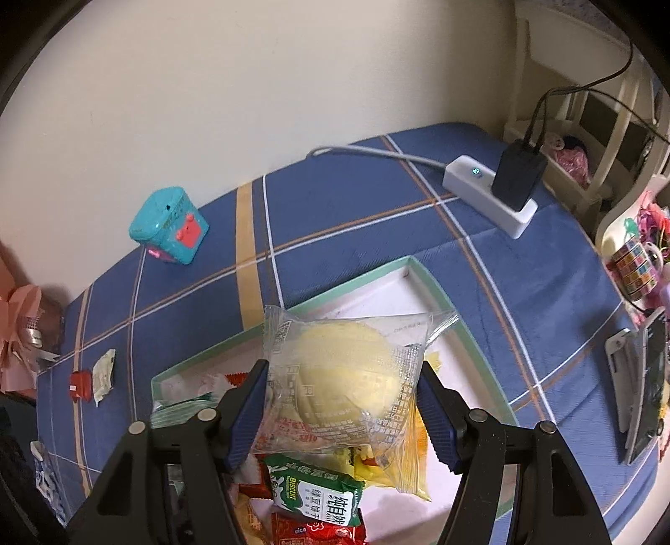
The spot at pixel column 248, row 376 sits 95 mm from the camera.
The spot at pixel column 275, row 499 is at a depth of 146 mm.
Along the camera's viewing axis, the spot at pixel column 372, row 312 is 231 mm out.
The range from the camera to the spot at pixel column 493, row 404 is 162 mm.
